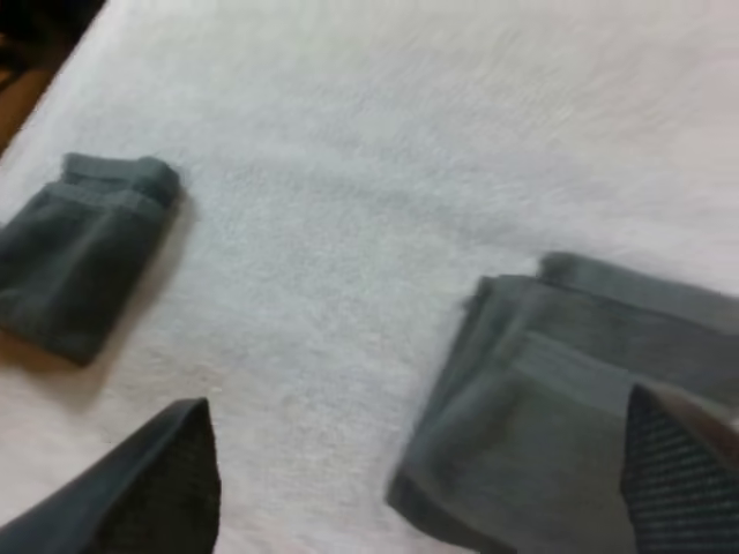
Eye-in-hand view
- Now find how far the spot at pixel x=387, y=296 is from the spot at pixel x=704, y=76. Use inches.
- About 8.8 inches.
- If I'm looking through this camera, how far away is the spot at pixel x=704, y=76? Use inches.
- About 16.0 inches.
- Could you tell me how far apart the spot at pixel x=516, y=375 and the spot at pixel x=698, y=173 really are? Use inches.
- About 5.8 inches.
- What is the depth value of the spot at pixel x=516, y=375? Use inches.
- About 15.2 inches.
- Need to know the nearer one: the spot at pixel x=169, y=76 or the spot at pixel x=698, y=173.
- The spot at pixel x=698, y=173.
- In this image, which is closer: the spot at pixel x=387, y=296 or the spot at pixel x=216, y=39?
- The spot at pixel x=387, y=296.
